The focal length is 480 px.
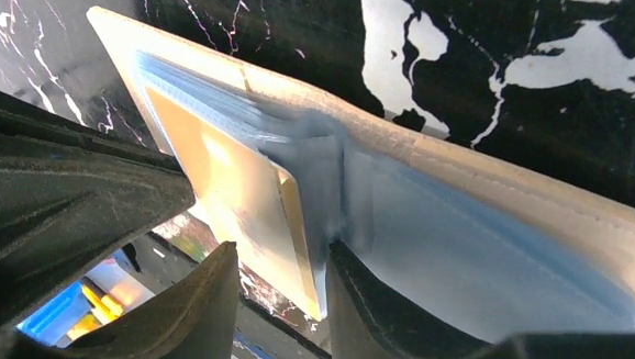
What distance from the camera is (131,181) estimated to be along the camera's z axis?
14.2 cm

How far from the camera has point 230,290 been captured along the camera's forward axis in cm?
12.8

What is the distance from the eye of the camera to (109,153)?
0.147 meters

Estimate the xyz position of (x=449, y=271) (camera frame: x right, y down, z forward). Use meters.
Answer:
(0.031, 0.022, 0.114)

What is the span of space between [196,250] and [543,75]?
227 mm

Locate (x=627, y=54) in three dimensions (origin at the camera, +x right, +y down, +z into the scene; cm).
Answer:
(4.2, -1.7, 6.8)

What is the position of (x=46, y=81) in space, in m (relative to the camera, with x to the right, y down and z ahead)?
(-0.131, -0.047, 0.221)

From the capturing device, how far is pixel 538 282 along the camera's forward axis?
99mm

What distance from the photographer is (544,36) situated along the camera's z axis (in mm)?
73

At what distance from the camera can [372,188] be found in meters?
0.110

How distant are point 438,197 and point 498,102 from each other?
0.023 meters

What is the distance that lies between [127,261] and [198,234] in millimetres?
169

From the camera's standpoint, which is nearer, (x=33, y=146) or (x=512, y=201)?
(x=512, y=201)

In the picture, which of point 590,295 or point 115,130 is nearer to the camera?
point 590,295

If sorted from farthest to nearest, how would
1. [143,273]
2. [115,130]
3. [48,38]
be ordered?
1. [143,273]
2. [115,130]
3. [48,38]

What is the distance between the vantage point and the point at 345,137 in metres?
0.106

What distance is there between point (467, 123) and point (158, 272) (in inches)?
12.80

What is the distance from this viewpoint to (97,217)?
144 millimetres

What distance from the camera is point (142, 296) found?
493mm

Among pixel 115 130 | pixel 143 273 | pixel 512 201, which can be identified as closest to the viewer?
pixel 512 201

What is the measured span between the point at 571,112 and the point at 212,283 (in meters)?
0.076

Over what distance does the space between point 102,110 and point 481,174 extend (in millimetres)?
168

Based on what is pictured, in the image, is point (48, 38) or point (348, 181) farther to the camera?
point (48, 38)
